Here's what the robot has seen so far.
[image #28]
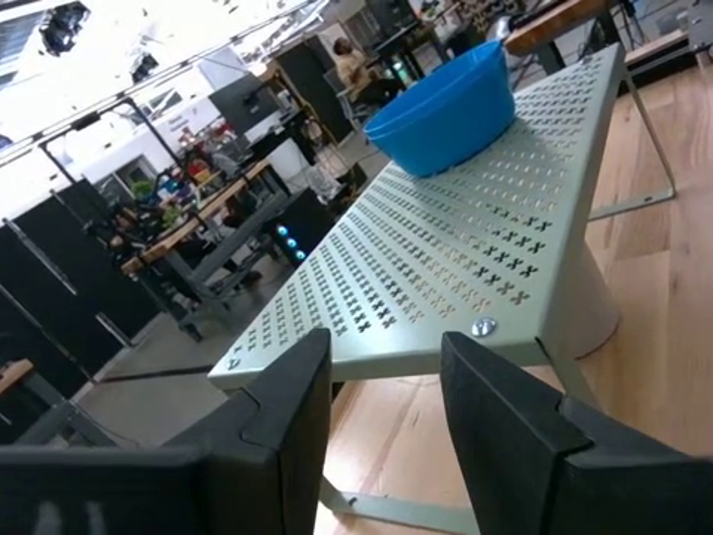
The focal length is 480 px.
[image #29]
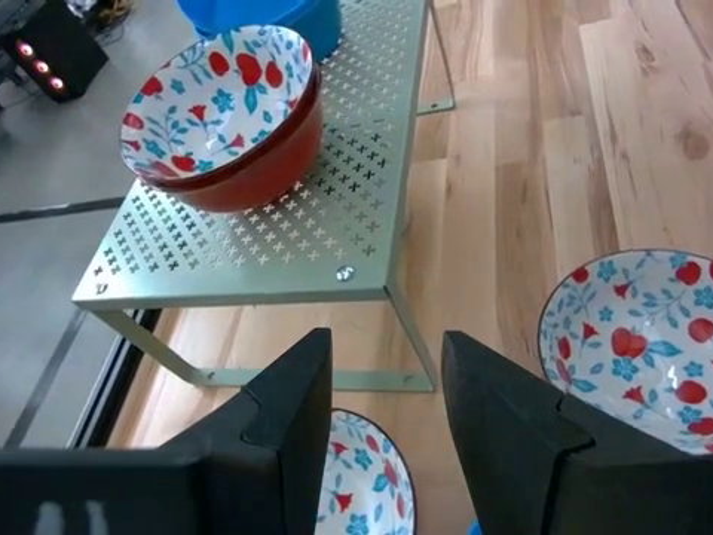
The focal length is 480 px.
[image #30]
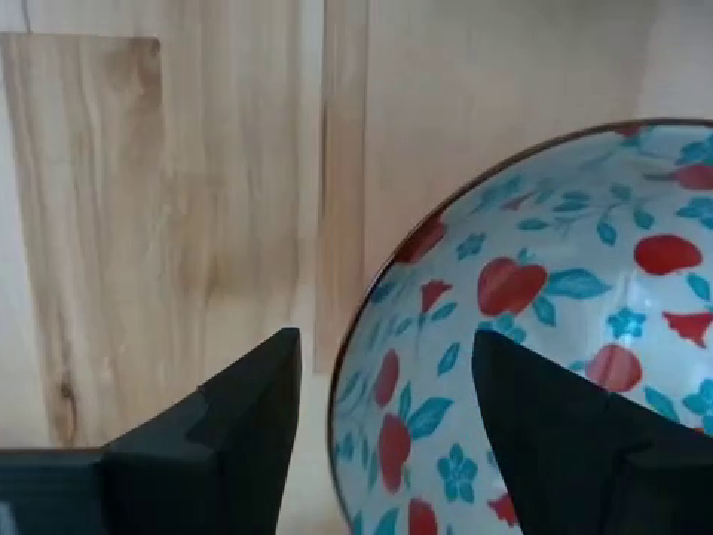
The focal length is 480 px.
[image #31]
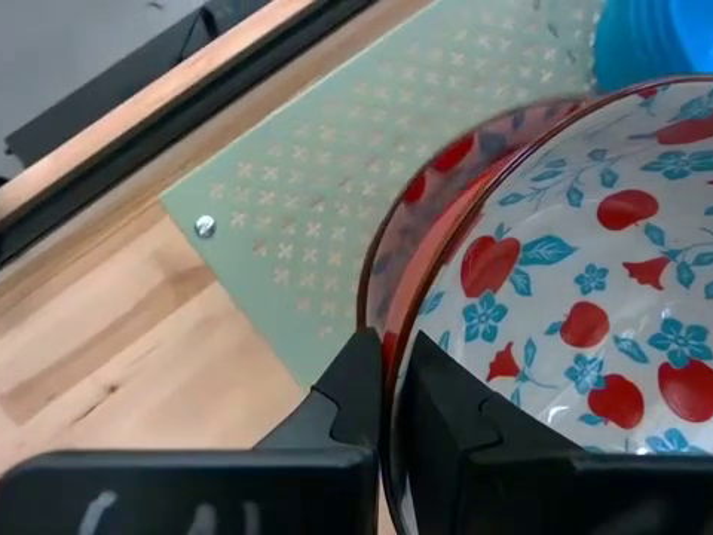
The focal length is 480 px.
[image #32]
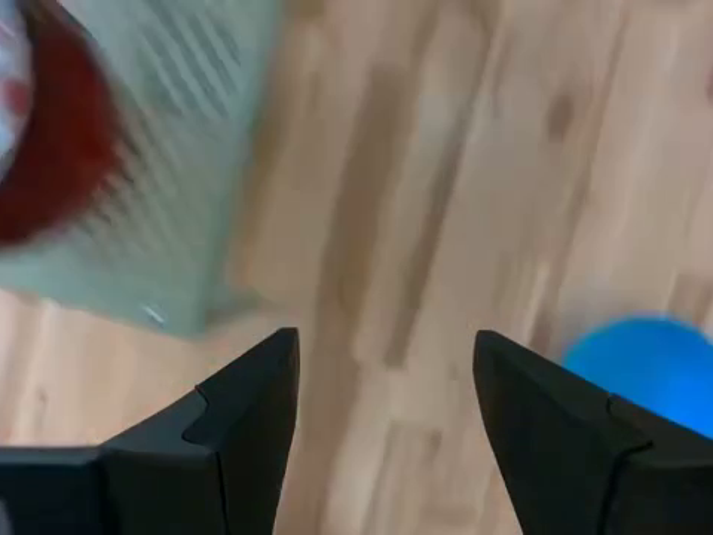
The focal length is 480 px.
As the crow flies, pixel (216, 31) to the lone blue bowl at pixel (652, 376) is 374 mm.
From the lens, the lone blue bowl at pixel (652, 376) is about 358 mm away.
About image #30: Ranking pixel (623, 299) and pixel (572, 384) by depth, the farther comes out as pixel (623, 299).
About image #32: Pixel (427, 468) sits 384 mm from the camera.
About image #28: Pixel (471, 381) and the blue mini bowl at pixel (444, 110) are 276 mm apart.
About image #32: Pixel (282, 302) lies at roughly 389 mm from the camera.
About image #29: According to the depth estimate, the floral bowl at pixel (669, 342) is 284 mm from the camera.
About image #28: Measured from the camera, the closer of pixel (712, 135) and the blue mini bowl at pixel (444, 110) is the blue mini bowl at pixel (444, 110).
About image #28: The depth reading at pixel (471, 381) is 86 mm.
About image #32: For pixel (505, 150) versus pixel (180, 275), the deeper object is pixel (505, 150).
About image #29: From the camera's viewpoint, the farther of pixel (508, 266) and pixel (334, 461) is pixel (508, 266).
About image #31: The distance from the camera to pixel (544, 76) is 234 mm.
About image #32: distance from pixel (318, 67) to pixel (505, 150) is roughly 162 mm
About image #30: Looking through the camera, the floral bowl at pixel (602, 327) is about 152 mm away.
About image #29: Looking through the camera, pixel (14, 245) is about 2317 mm away.
